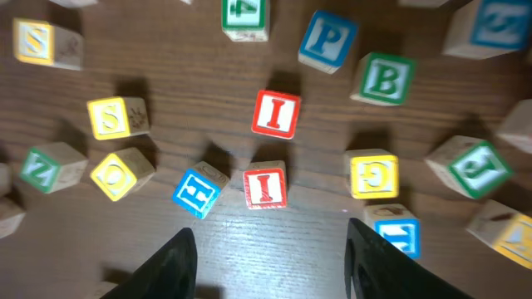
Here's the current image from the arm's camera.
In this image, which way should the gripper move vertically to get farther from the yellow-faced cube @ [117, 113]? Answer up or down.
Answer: Down
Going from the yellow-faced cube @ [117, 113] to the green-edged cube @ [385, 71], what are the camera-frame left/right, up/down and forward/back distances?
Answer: 19.1 centimetres to the right, 2.4 centimetres up, 2.7 centimetres back
